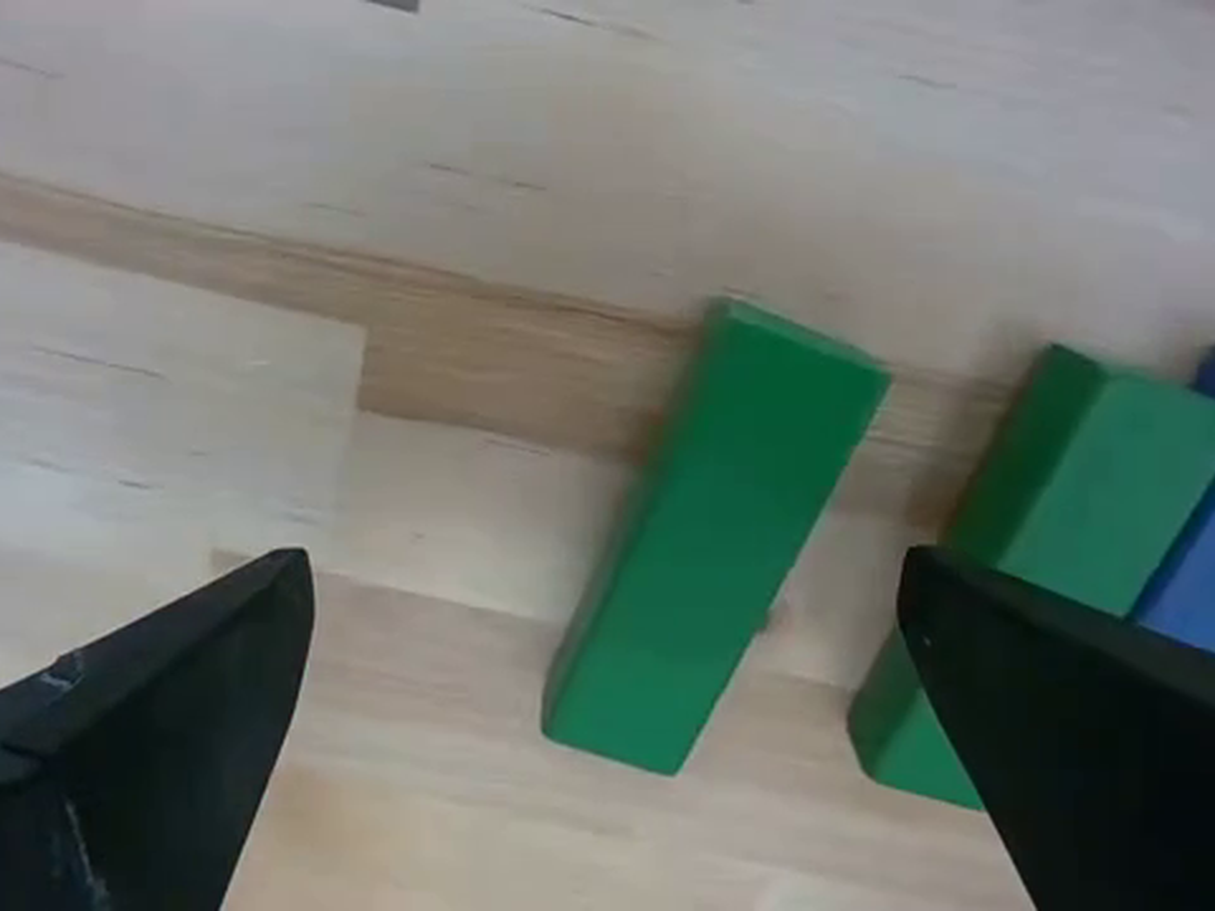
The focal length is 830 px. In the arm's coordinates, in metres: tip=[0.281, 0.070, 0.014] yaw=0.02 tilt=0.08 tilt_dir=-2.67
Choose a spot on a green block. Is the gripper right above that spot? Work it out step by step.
Green block: at (710, 535)
Where the gripper would land: (625, 533)
Offset right in the picture ≈ 0.013 m
Offset up in the picture ≈ 0.001 m
Picture right, in the arm's axes = (cos(yaw), sin(yaw)) = (cos(0.02), sin(0.02)) = (1.000, 0.020)
Picture up, in the arm's axes = (-sin(yaw), cos(yaw)) = (-0.020, 1.000)
Move = offset right * picture right + offset up * picture up = 0.013 * (1.000, 0.020) + 0.001 * (-0.020, 1.000) = (0.013, 0.001) m
Target = tip + move = (0.281, 0.070) + (0.013, 0.001) = (0.294, 0.071) m
Distance to move = sqrt(0.013^2 + 0.001^2) = 0.013 m
Lined up (within 0.02 m)? 0.013 < 0.02, so yes
